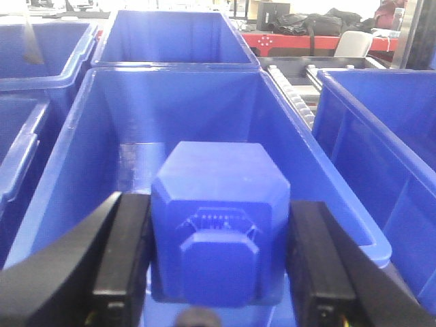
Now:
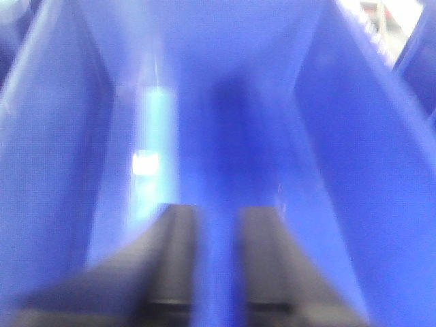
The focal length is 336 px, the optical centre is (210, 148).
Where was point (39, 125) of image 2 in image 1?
[82, 144]
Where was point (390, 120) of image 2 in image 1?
[291, 139]
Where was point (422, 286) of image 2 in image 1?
hidden
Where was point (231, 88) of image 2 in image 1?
[203, 139]
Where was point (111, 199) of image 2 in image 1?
hidden
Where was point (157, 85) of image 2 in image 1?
[151, 138]
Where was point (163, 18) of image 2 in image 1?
[156, 91]
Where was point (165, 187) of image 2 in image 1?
hidden
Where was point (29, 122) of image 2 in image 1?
[78, 140]
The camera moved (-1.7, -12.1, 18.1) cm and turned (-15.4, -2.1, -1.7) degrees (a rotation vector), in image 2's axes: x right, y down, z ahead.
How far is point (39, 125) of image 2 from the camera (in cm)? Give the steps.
In image 1: (82, 144)
Lens distortion: small
With the camera's turn undone = (82, 144) rotated by (15.4, 2.1, 1.7) degrees = (93, 48)
Disparity in y = 48 − 125 = -77 px
Pixels from centre = 48 − 148 = -100 px
Depth = (focal length × move down − pixels from centre × move ahead) ÷ disparity = (336 × (-12.1) − (-100) × 18.1) ÷ (-77) = (-4065.6 − (-1810)) ÷ (-77) = -2255.6 ÷ (-77) = 29.3 cm
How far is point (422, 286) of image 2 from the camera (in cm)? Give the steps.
In image 1: hidden, so can't triangulate
Depth by eye ≈ 27.3 cm
